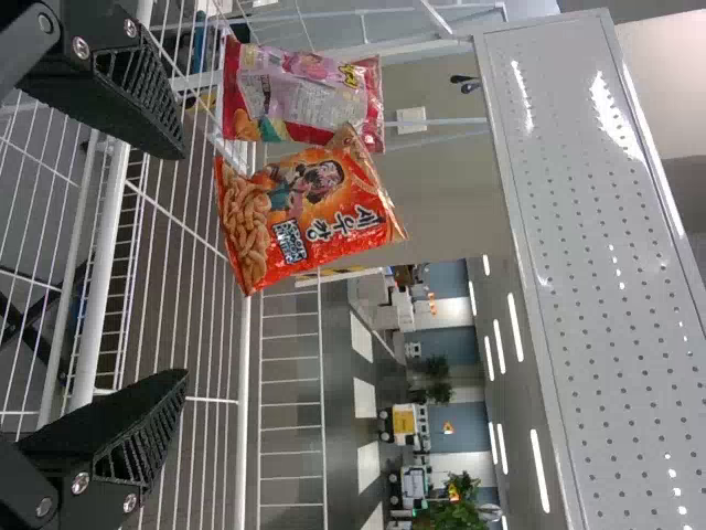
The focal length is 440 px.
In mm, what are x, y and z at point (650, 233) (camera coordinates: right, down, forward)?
(343, -34, 506)

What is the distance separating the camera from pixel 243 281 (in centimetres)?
51.2

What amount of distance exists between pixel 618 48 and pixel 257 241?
1.824 feet

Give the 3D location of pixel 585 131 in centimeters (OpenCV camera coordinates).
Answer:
(29.5, -17.0, 56.1)

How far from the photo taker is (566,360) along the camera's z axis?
1.554ft

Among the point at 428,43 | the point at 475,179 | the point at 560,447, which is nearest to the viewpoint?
the point at 560,447

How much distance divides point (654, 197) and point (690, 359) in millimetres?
193

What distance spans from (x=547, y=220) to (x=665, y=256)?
0.441 feet

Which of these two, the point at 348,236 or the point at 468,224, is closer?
the point at 348,236

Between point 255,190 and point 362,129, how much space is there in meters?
0.17

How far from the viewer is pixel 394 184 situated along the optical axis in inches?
67.66

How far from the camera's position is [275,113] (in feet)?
1.87

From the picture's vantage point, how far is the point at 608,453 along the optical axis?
1.438 feet

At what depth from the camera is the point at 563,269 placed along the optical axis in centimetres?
50.7

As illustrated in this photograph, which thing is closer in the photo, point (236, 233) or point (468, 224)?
point (236, 233)

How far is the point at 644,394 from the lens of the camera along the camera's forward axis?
0.45 meters

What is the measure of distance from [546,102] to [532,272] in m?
0.24

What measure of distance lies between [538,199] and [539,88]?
16.9cm

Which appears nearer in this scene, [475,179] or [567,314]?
[567,314]

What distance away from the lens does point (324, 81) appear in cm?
57.0

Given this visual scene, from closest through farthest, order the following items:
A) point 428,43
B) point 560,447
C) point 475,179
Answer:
1. point 560,447
2. point 428,43
3. point 475,179

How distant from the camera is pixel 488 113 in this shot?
1.954 feet

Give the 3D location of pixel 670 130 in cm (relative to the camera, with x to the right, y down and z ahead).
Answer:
(114.8, -48.5, 158.3)
